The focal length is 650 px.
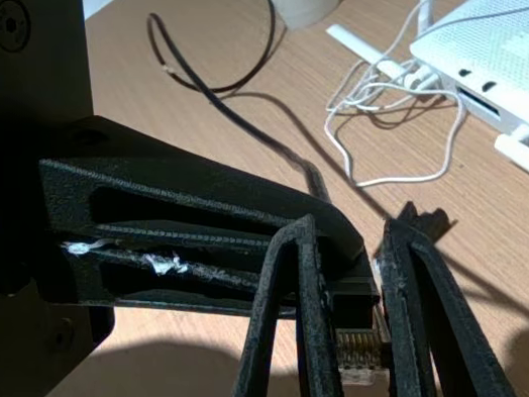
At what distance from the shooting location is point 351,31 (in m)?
0.68

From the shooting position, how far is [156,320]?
0.52 metres

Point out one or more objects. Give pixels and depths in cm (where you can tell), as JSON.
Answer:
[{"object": "thin white cord", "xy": [403, 171]}, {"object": "white router", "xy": [526, 64], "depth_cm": 50.2}]

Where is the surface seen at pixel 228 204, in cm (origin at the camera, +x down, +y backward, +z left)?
(0.2, -14.8, 0.8)

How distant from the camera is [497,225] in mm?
443

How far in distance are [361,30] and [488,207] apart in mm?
298

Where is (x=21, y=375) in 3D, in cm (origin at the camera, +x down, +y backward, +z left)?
(4.8, -17.6, 6.5)

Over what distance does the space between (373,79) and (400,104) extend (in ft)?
0.17

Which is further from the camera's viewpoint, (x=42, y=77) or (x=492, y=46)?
(x=492, y=46)

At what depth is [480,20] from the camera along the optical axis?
0.57 metres

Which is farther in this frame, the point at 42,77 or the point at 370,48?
the point at 370,48

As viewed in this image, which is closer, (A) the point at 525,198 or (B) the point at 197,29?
(A) the point at 525,198

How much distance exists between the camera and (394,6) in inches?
27.22

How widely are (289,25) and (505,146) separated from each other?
0.36 meters

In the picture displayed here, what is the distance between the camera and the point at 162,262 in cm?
15.9

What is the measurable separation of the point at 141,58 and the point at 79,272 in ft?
2.48

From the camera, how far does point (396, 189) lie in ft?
1.68

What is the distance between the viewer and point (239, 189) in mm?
151
